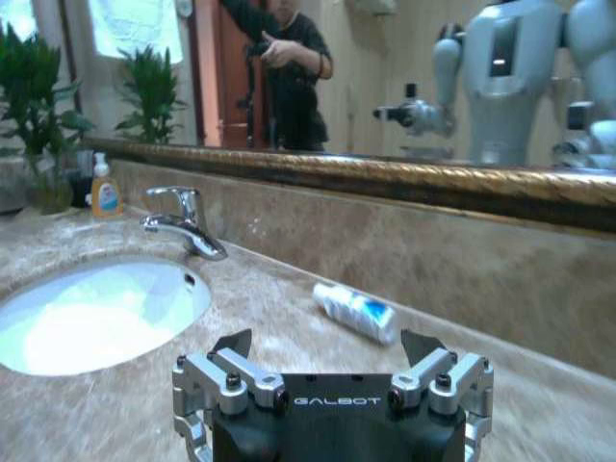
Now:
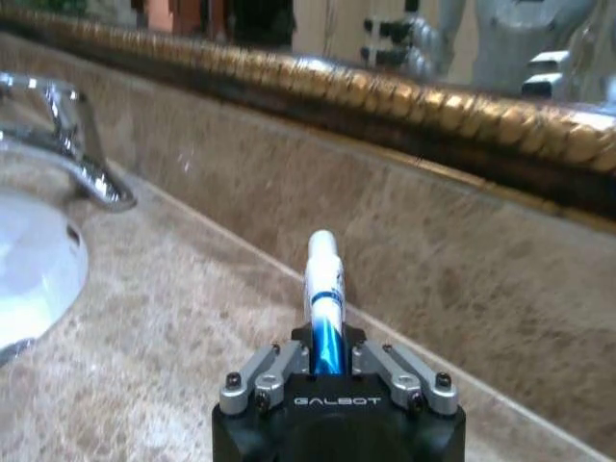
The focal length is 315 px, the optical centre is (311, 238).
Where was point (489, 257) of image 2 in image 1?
[435, 245]
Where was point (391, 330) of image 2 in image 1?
[391, 302]
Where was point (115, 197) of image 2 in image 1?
[216, 252]
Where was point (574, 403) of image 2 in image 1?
[489, 318]
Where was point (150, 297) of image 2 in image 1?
[250, 297]
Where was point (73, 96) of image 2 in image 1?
[192, 193]
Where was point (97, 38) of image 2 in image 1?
[201, 157]
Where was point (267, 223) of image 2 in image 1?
[313, 253]
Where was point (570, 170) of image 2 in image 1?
[461, 193]
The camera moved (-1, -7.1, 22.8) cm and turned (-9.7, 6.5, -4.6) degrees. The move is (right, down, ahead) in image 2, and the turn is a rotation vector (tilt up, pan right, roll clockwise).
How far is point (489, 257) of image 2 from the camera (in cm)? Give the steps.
In image 1: (435, 245)
Lens distortion: small
With the camera's turn undone = (435, 245) rotated by (9.7, -6.5, 4.6) degrees = (397, 200)
Disparity in x = 397 - 489 = -92 px
Pixels from centre = 397 - 311 = 86 px
Depth = (focal length × move right - pixels from centre × move ahead) / disparity = (315 × (-1) - 86 × 22.8) / (-92) = (-315 - 1960.8) / (-92) = -2275.8 / (-92) = 24.7 cm
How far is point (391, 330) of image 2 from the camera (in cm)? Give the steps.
In image 1: (391, 302)
Lens distortion: small, but non-square pixels can throw off triangulation
Depth ≈ 31.5 cm
